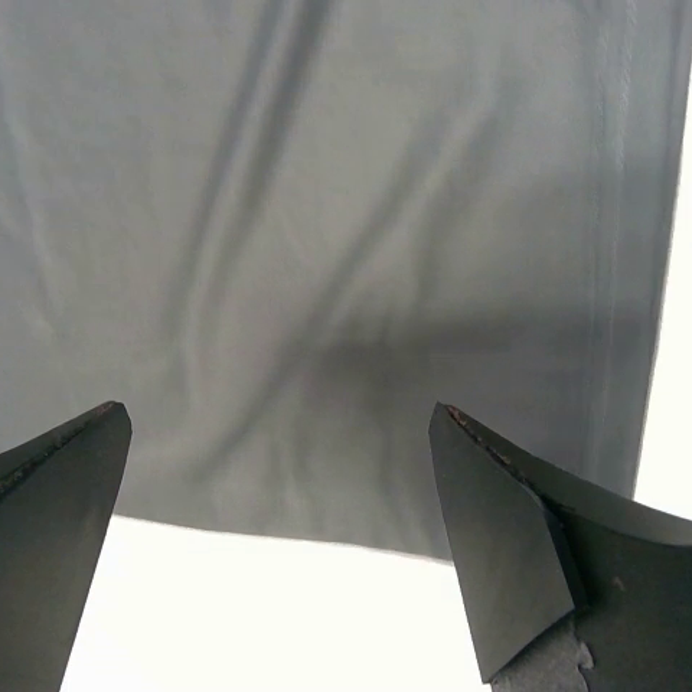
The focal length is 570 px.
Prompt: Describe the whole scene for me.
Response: A grey piece of fabric with soft creases lies on a bright white surface, with a stitched seam running along its right side. Two dark gripper fingers reach in from the lower left and lower right. The right finger's covering looks worn, with a torn patch near the bottom of the frame.

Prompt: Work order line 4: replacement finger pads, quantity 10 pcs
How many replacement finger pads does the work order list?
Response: 10 pcs

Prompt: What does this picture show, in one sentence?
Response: A wrist-camera view of two dark gripper fingers over a wrinkled grey cloth on a white surface.

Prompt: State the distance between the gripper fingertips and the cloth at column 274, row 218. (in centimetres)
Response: approx 10.1 centimetres

